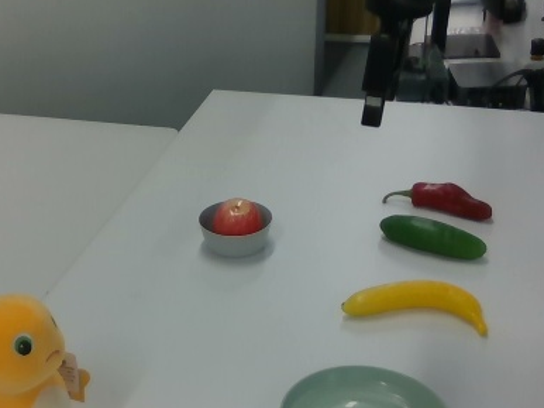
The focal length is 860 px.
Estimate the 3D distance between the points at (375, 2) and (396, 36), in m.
0.042
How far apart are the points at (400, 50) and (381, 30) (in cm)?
3.3
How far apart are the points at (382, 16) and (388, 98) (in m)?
0.140
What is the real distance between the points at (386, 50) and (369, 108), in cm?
7.0
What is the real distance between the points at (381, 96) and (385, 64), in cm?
4.5
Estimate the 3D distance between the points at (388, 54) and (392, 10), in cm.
4.9
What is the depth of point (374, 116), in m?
0.957
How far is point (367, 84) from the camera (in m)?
0.924
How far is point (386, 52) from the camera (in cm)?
90.4
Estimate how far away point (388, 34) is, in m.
0.922
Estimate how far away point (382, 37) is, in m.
0.902
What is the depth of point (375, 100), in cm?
95.4
